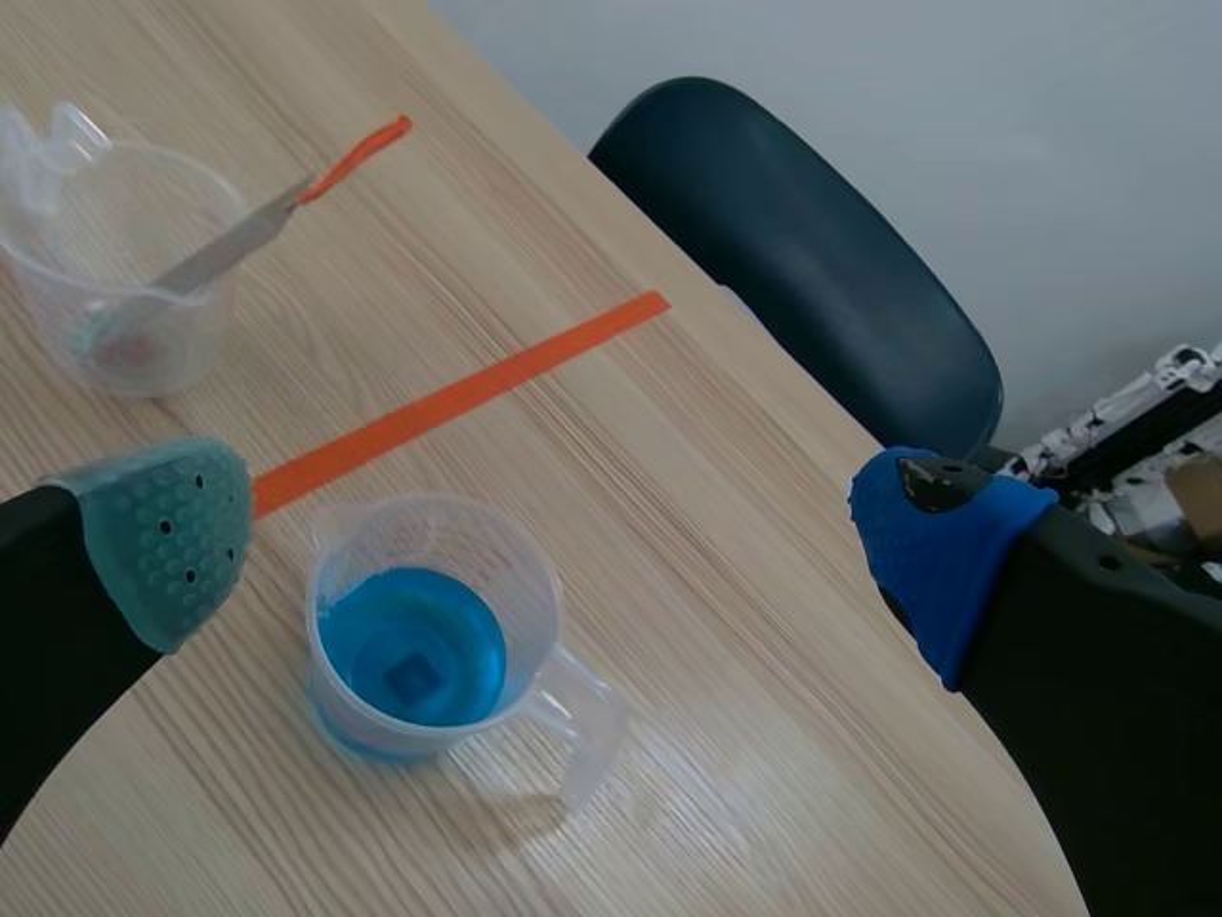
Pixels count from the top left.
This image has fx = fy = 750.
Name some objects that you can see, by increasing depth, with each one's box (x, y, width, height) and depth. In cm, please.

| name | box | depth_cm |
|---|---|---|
| clear plastic measuring cup | [307, 495, 319, 315] | 31.6 |
| clear plastic measuring cup | [0, 103, 248, 294] | 34.8 |
| orange tape strip | [254, 292, 414, 226] | 36.6 |
| dark blue chair | [590, 78, 412, 382] | 64.0 |

